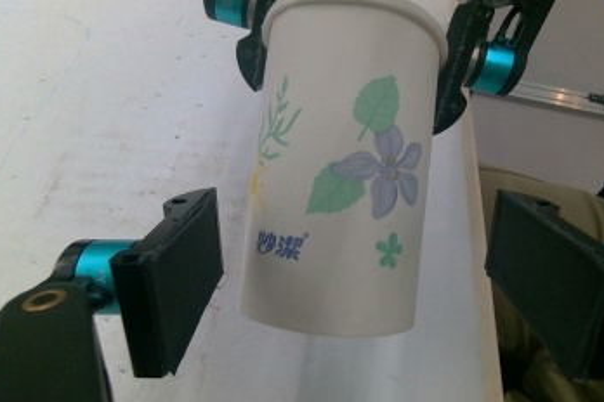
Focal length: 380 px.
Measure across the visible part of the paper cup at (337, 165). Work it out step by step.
True span ≈ 4.7 cm
Opposite edges: (258, 158), (427, 173)
Span in the image = √((427 - 258)² + (173 - 158)²) = 170 px
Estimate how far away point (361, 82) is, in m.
0.09
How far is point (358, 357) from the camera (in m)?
0.19
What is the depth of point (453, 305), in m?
0.21
